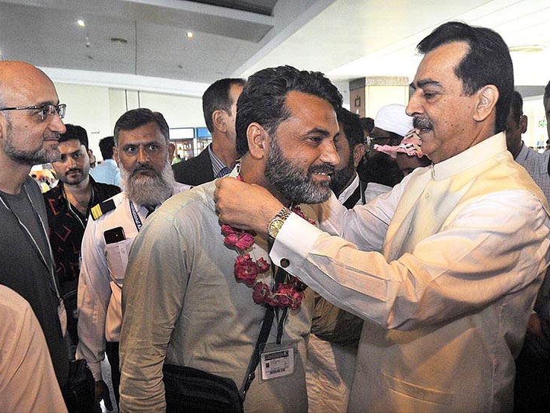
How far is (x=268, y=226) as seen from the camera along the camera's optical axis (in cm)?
133

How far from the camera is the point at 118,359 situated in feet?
7.57

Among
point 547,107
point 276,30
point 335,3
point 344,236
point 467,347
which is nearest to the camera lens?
point 467,347

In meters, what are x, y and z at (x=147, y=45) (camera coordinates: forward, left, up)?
(10.70, 2.96, 3.72)

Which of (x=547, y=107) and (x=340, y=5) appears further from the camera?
(x=340, y=5)

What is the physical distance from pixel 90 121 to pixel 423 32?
10.7 m

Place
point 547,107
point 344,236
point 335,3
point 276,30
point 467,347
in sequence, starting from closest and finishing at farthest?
point 467,347 → point 344,236 → point 547,107 → point 335,3 → point 276,30

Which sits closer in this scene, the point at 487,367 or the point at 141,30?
the point at 487,367

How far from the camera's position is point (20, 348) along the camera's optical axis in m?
0.99

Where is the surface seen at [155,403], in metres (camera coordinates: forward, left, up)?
(1.46, 0.38, -0.62)

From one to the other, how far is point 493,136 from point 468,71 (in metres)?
0.22

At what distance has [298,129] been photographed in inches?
61.6

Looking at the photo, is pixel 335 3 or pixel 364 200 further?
pixel 335 3

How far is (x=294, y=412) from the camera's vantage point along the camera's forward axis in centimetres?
160

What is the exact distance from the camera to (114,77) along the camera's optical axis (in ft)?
48.6

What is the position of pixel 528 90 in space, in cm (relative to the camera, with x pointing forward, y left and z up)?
(1754, -943, 432)

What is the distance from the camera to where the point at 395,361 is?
150cm

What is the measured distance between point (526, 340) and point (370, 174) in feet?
7.07

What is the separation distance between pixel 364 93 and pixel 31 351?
41.7 ft

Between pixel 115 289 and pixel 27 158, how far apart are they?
0.77 metres

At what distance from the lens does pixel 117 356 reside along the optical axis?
2296mm

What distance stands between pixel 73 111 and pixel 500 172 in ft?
48.7

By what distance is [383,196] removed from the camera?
2025 mm
